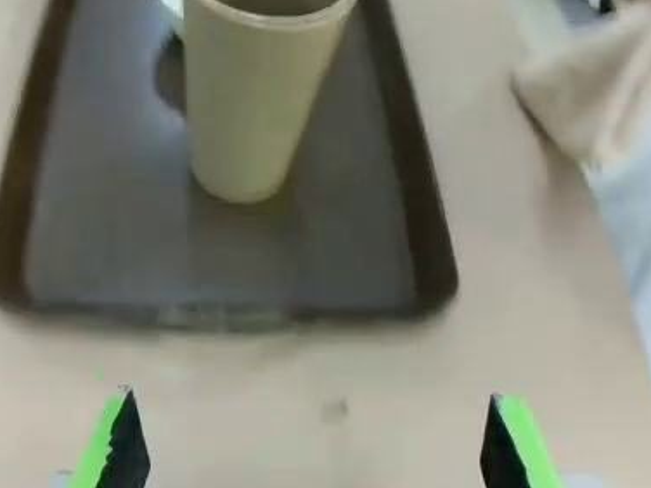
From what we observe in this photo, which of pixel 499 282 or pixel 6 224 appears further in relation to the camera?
pixel 499 282

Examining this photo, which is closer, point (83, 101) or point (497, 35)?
point (83, 101)

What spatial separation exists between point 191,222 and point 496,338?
0.21 metres

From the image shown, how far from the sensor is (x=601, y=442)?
373 millimetres

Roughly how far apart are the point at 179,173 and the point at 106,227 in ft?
0.20

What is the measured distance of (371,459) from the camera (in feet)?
1.12

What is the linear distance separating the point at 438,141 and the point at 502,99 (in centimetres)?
9.0

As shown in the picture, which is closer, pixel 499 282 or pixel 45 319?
pixel 45 319

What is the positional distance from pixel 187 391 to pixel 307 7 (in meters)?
0.23

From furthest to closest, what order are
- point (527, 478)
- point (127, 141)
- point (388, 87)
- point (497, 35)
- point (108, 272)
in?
point (497, 35), point (388, 87), point (127, 141), point (108, 272), point (527, 478)

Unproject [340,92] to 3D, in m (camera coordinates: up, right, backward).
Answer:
(0.117, 0.012, -0.477)

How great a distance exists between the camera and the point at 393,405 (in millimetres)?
361

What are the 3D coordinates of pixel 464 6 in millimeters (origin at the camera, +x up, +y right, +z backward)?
(234, 139, -582)

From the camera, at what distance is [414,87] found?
1.647ft

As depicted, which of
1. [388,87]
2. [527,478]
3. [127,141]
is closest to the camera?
[527,478]

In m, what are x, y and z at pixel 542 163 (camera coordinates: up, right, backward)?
(0.065, 0.177, -0.489)

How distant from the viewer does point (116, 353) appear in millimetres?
345

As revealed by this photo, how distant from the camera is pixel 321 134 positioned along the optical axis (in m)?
0.45

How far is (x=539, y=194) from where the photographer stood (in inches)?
18.54

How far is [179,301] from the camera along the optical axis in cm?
36.7

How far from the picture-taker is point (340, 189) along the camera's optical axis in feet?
1.41

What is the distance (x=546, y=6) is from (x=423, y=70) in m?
2.00

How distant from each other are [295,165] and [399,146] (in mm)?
80
